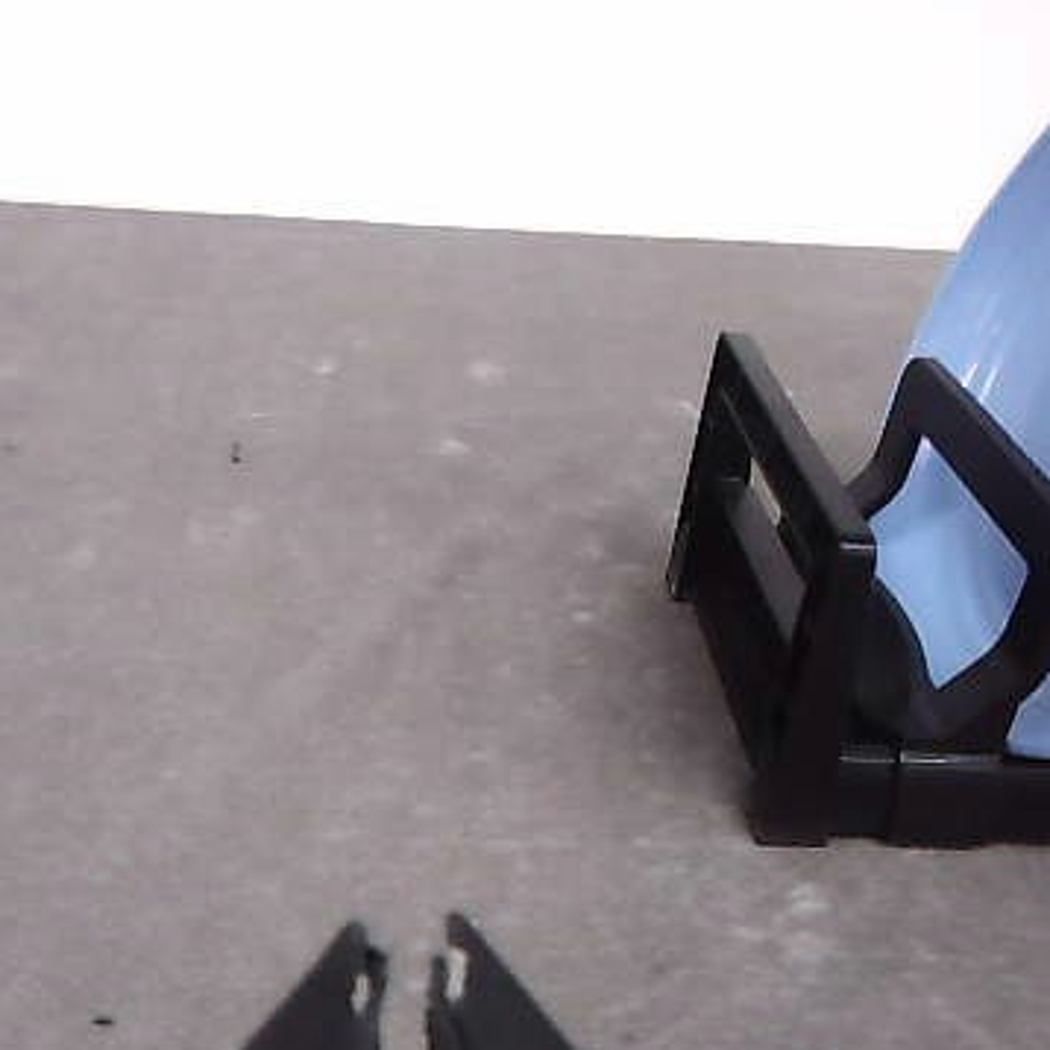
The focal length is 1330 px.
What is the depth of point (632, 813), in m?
0.315
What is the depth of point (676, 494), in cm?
46.0
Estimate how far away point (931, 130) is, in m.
0.685
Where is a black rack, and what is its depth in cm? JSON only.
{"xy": [860, 749], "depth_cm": 30.7}
